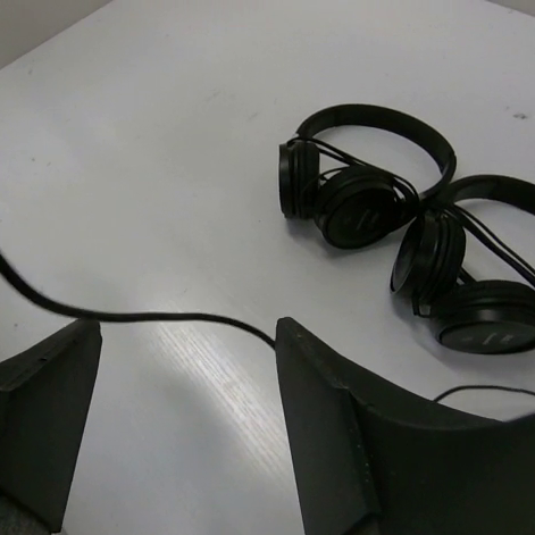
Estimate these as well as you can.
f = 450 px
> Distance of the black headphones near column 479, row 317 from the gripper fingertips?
22.8 cm
